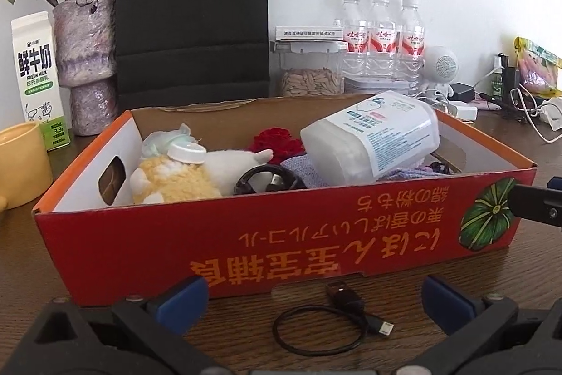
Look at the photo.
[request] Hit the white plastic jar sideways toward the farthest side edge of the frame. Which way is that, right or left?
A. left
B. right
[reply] A.
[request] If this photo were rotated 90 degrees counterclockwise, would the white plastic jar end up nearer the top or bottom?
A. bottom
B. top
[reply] B.
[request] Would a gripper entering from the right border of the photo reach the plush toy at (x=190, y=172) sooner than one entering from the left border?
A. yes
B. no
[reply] B.
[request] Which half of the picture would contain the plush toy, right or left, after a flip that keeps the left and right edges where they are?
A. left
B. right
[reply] A.
